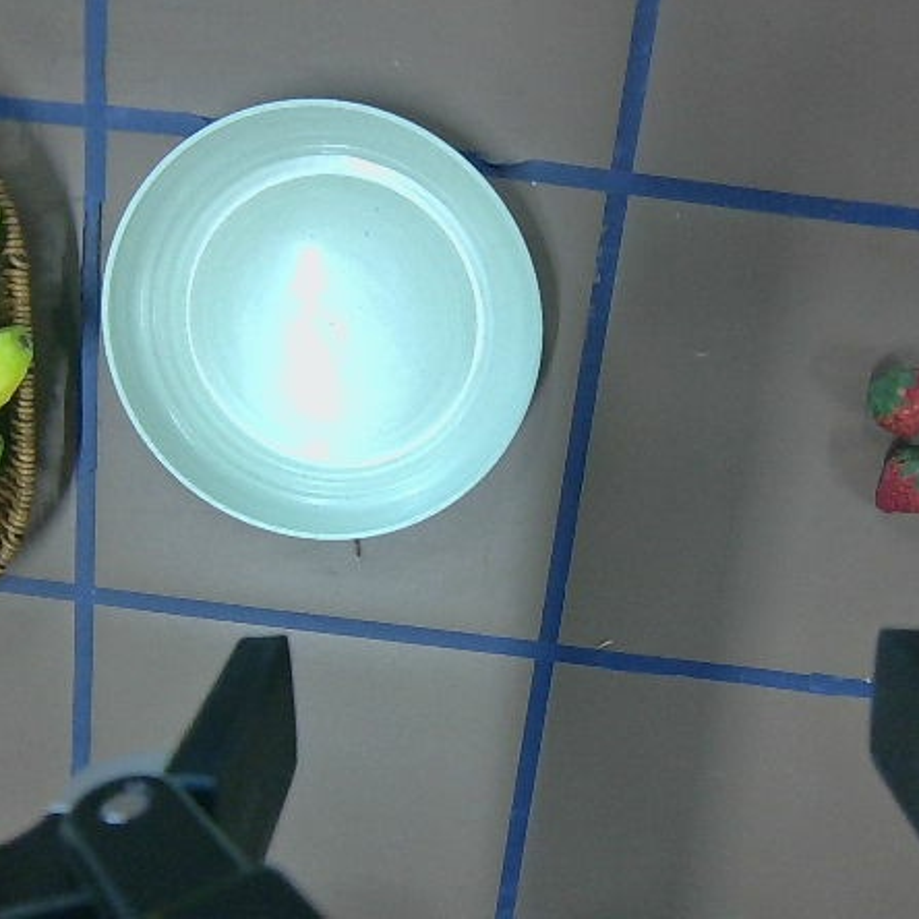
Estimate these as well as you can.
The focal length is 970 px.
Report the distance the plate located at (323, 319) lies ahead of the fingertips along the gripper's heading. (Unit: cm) 29.7 cm
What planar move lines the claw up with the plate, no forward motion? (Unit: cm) 10.5 cm left, then 2.4 cm up
